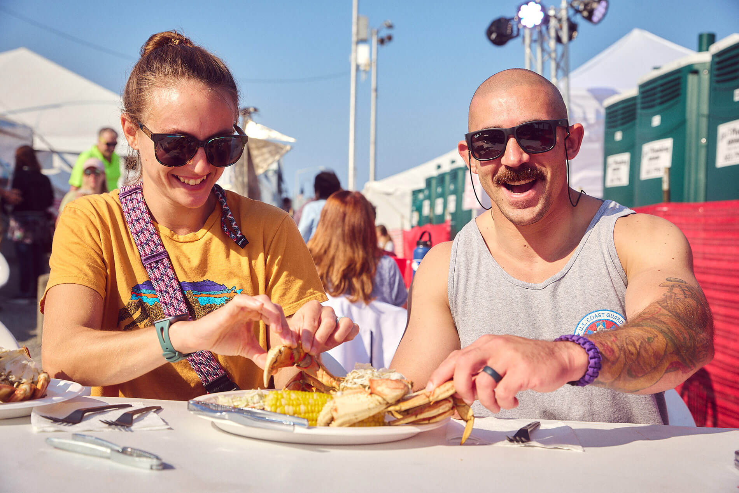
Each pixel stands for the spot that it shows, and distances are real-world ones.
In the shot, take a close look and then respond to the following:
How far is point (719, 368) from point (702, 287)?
2.64 ft

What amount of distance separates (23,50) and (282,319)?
53.6 ft

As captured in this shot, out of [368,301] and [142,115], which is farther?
[368,301]

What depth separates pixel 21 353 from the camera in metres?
1.49

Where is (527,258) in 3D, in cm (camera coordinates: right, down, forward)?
(60, 5, 215)

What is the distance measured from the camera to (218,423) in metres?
1.25

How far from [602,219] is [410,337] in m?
0.83

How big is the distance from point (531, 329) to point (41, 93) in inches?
606

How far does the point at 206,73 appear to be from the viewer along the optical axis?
202cm

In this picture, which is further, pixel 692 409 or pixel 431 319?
pixel 692 409

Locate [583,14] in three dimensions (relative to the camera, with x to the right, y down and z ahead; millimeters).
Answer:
(4252, -4612, 11188)

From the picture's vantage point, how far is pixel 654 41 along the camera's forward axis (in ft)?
57.2

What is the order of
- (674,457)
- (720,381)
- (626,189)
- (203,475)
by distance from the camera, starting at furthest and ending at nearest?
(626,189) > (720,381) > (674,457) > (203,475)

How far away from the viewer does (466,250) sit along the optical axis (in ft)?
7.26

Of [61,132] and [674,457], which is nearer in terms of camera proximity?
[674,457]

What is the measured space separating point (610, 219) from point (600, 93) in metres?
12.7

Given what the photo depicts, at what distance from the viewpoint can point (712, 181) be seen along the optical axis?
541 centimetres

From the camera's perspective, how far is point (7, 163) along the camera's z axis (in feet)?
36.1

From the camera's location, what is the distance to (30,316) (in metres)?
7.98

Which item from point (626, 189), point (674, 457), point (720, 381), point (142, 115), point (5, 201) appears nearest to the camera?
point (674, 457)

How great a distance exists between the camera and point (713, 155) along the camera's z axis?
5.39 metres

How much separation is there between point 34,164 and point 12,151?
10.7 ft

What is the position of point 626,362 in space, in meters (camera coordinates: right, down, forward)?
(0.60, 0.27, 1.32)
